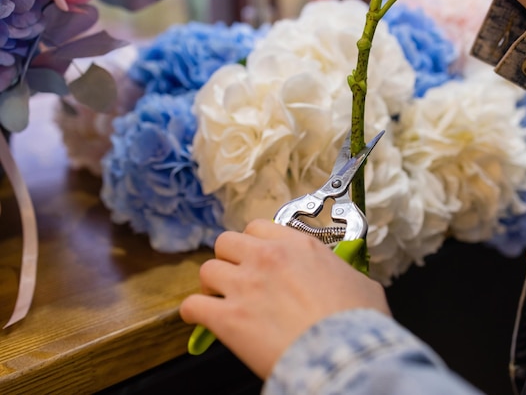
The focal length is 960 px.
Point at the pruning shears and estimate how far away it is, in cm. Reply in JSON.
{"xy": [313, 209], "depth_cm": 60.4}
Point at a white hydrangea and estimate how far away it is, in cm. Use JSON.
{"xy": [291, 109], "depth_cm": 72.5}
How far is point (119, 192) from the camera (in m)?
0.797
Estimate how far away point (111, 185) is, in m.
0.811
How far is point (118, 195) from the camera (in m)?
0.797
